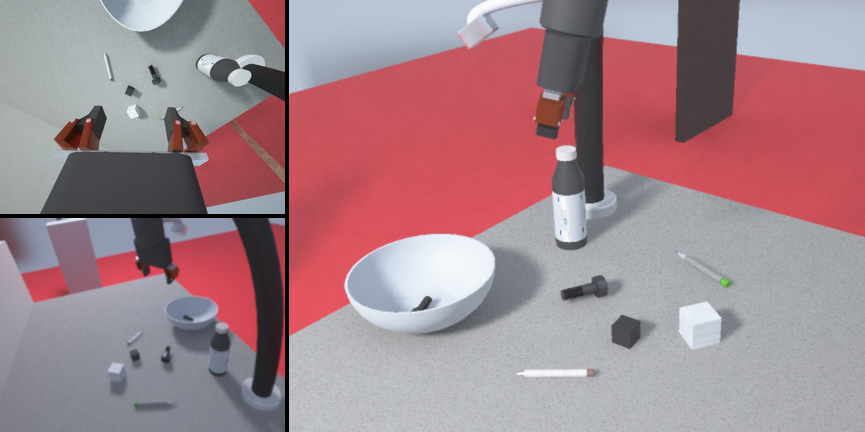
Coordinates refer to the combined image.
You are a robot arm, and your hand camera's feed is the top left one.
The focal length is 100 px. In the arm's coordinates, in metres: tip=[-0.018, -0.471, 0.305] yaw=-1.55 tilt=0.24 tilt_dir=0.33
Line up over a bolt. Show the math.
Bolt: pixel (154, 75)
Going straight down, the gripper lands at: (146, 66)
Error right in the image ≈ 0.028 m
Error up in the image ≈ -0.022 m
Image right, in the arm's axes = (cos(yaw), sin(yaw)) = (cos(-1.55), sin(-1.55)) = (0.021, -1.000)
Image up, in the arm's axes = (-sin(yaw), cos(yaw)) = (1.000, 0.021)
Move = error right * image right + error up * image up = 0.028 * (0.021, -1.000) + (-0.022) * (1.000, 0.021) = (-0.021, -0.028) m
Target = tip + move = (-0.018, -0.471) + (-0.021, -0.028) = (-0.039, -0.499) m
Length of the move = sqrt((-0.021)^2 + (-0.028)^2) = 0.035 m
Already lined up (within 0.02 m)? 0.035 >= 0.02, so no
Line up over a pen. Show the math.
Pen: pixel (108, 67)
Going straight down, the gripper lands at: (146, 66)
Error right in the image ≈ -0.130 m
Error up in the image ≈ -0.004 m
Image right, in the arm's axes = (cos(yaw), sin(yaw)) = (cos(-1.55), sin(-1.55)) = (0.021, -1.000)
Image up, in the arm's axes = (-sin(yaw), cos(yaw)) = (1.000, 0.021)
Move = error right * image right + error up * image up = -0.130 * (0.021, -1.000) + (-0.004) * (1.000, 0.021) = (-0.007, 0.130) m
Target = tip + move = (-0.018, -0.471) + (-0.007, 0.130) = (-0.025, -0.341) m
Length of the move = sqrt((-0.007)^2 + 0.130^2) = 0.130 m
Already lined up (within 0.02 m)? 0.130 >= 0.02, so no
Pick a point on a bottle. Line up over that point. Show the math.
Bottle: pixel (222, 70)
Going straight down, the gripper lands at: (146, 66)
Error right in the image ≈ 0.166 m
Error up in the image ≈ 0.026 m, after correcting for the viewing angle (in raw pixels, the point is below the landing spot)
Image right, in the arm's axes = (cos(yaw), sin(yaw)) = (cos(-1.55), sin(-1.55)) = (0.021, -1.000)
Image up, in the arm's axes = (-sin(yaw), cos(yaw)) = (1.000, 0.021)
Move = error right * image right + error up * image up = 0.166 * (0.021, -1.000) + 0.026 * (1.000, 0.021) = (0.029, -0.165) m
Target = tip + move = (-0.018, -0.471) + (0.029, -0.165) = (0.011, -0.636) m
Length of the move = sqrt(0.029^2 + (-0.165)^2) = 0.168 m
Already lined up (within 0.02 m)? 0.168 >= 0.02, so no
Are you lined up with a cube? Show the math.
Cube: pixel (130, 91)
Going straight down, the gripper lands at: (146, 66)
Error right in the image ≈ -0.056 m
Error up in the image ≈ -0.080 m
Image right, in the arm's axes = (cos(yaw), sin(yaw)) = (cos(-1.55), sin(-1.55)) = (0.021, -1.000)
Image up, in the arm's axes = (-sin(yaw), cos(yaw)) = (1.000, 0.021)
Move = error right * image right + error up * image up = -0.056 * (0.021, -1.000) + (-0.080) * (1.000, 0.021) = (-0.081, 0.054) m
Target = tip + move = (-0.018, -0.471) + (-0.081, 0.054) = (-0.099, -0.417) m
Length of the move = sqrt((-0.081)^2 + 0.054^2) = 0.097 m
Lined up (within 0.02 m)? 0.097 >= 0.02, so no
